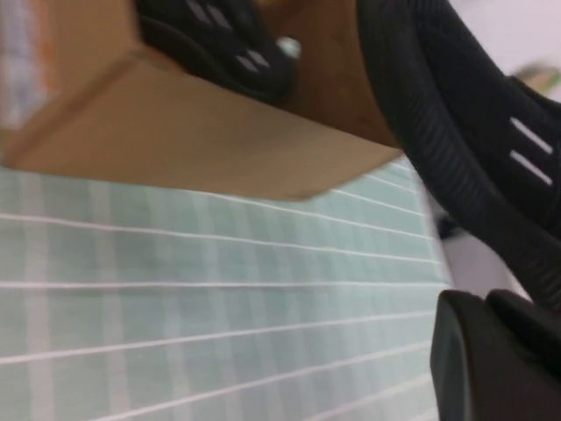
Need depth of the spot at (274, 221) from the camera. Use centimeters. 49.3 centimeters
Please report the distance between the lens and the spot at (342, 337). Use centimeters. 51.4 centimeters
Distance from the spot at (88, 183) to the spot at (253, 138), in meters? 0.110 meters
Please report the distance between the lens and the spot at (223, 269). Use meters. 0.414 meters
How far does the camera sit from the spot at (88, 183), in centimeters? 34.3 centimeters
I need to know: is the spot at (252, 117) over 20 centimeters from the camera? yep
